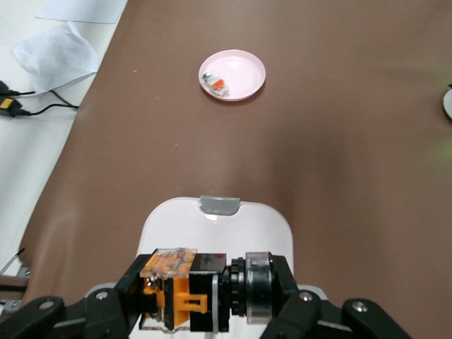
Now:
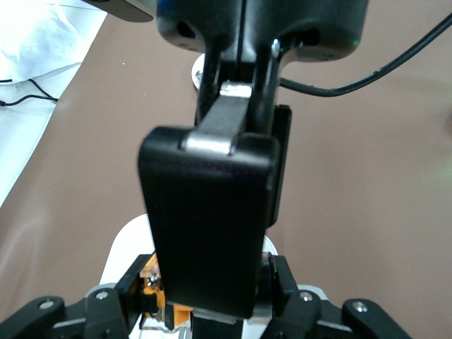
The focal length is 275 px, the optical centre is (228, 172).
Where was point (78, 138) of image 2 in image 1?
[99, 141]
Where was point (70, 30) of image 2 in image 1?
[84, 43]
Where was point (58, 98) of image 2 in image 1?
[79, 106]
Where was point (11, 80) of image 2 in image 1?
[34, 91]
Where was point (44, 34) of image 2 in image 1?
[60, 49]
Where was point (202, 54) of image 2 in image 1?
[207, 58]
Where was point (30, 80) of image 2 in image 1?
[51, 91]
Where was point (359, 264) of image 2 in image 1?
[363, 238]
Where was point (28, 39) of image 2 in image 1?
[46, 54]
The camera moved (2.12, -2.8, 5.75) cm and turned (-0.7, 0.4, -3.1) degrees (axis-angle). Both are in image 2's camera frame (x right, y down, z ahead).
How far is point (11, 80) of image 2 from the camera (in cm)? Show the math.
Same point in image 1: (34, 91)
Lens distortion: small
Without the rotation = (34, 91) rotated by (0.7, -0.4, 3.1) degrees = (35, 76)
Shift in x = 35 − 11 = 24 px
Pixels from centre = 35 − 228 = -193 px
Depth = (focal length × move right − pixels from centre × move ahead) / shift = (275 × 2.12 − (-193) × 5.75) / 24 = (583 − (-1109.75)) / 24 = 1692.75 / 24 = 70.5 cm
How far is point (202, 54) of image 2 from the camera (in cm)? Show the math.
Same point in image 1: (207, 58)
Lens distortion: small
Without the rotation = (207, 58) rotated by (0.7, -0.4, 3.1) degrees = (211, 53)
Shift in x = 211 − 202 = 9 px, too small to triangulate
Estimated depth ≈ 74.1 cm
